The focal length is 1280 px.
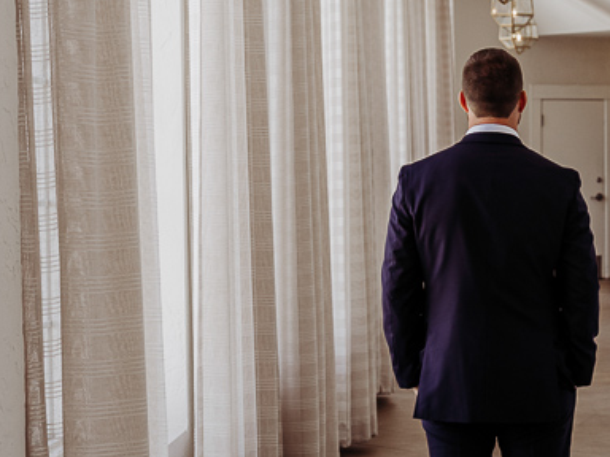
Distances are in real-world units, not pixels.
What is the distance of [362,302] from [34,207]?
4.84 meters

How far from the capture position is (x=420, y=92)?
10.8 meters

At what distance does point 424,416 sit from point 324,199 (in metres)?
2.50

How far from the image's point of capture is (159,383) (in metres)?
3.39

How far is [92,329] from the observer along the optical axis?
3.05 metres

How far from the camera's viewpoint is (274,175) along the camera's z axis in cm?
555

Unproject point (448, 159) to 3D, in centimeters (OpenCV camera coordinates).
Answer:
(41, -20, 361)

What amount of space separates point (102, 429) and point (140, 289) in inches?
13.6

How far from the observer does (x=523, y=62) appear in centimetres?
1728

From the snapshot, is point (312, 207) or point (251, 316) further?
point (312, 207)

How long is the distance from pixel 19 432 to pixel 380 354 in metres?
6.23

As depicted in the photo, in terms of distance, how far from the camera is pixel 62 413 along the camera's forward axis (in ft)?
9.95

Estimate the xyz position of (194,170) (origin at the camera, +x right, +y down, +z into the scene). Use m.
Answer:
(-0.40, -0.21, 4.82)

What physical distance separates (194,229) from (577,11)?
12.4m

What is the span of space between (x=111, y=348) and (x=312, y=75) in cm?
286

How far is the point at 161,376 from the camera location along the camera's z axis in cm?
343

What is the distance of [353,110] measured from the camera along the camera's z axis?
293 inches

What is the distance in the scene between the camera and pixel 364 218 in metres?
7.66

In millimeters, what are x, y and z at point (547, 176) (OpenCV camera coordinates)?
(684, -148, 3573)
